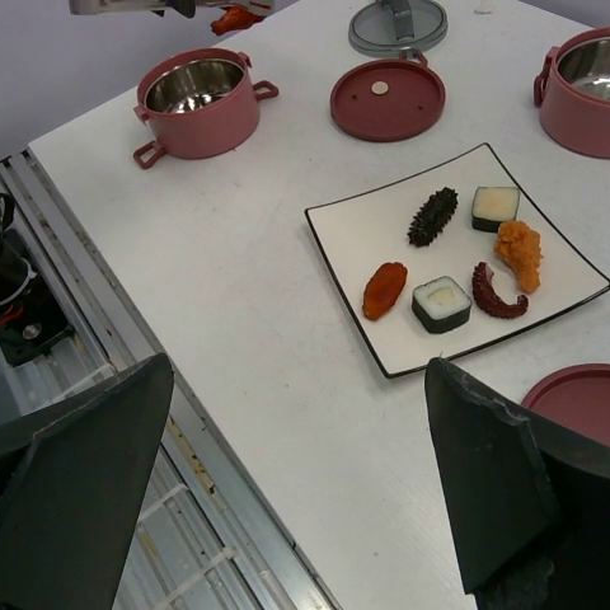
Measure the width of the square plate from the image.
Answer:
21.6 cm
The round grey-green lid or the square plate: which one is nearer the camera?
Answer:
the square plate
